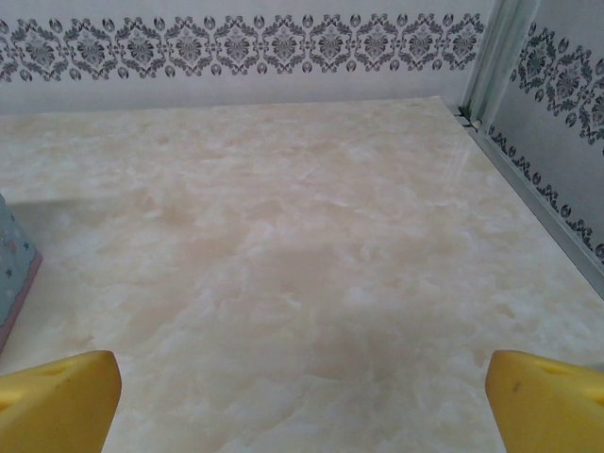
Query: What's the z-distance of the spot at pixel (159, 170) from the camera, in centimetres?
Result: 39.5 cm
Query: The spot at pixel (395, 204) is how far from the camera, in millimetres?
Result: 360 mm
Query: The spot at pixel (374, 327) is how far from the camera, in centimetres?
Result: 26.4 cm
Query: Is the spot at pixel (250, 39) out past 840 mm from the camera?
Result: no
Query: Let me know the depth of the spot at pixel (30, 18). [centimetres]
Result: 42.5 cm
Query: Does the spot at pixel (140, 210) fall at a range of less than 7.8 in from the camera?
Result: no
